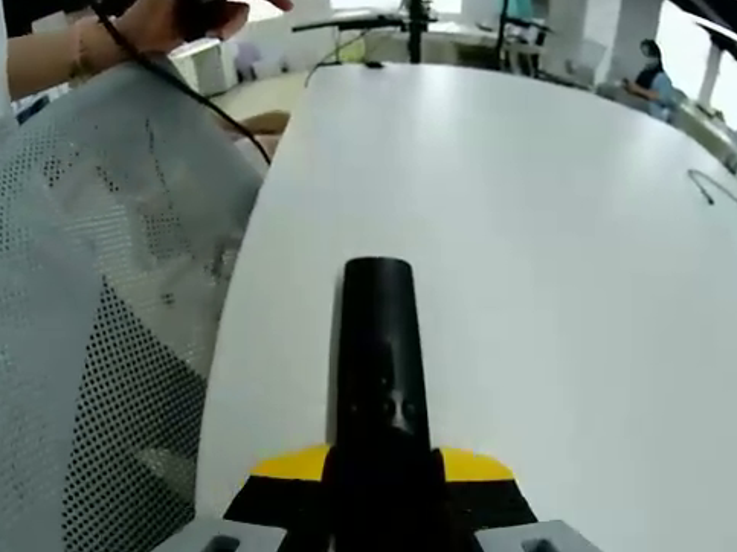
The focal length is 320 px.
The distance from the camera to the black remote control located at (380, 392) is 11cm.
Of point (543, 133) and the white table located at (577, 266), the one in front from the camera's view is the white table located at (577, 266).
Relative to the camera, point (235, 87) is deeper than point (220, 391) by 308cm.
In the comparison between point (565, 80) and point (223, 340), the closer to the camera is point (223, 340).
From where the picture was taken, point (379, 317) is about 13cm away.
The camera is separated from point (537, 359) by 15cm.
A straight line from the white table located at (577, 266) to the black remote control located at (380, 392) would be 17cm long.
